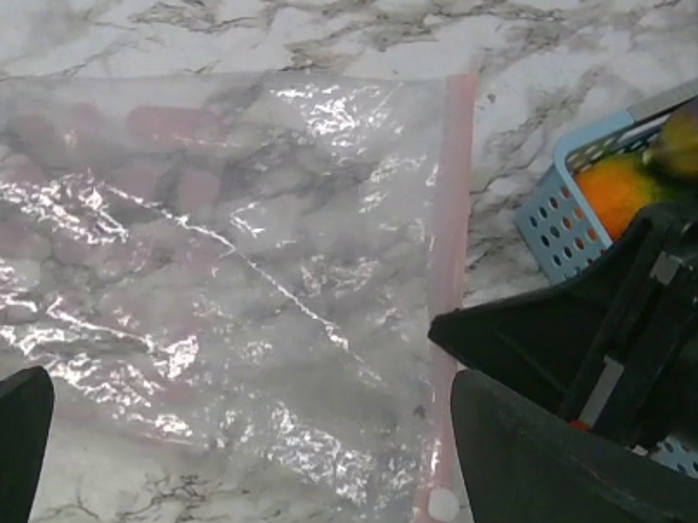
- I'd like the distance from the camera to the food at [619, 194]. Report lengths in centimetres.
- 44 centimetres
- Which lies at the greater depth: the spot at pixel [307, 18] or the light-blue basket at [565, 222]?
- The spot at pixel [307, 18]
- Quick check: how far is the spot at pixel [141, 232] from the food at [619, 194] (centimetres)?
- 30 centimetres
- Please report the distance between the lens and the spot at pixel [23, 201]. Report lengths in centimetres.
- 43 centimetres
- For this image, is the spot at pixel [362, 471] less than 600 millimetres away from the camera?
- Yep
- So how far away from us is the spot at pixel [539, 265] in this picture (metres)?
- 0.48 metres
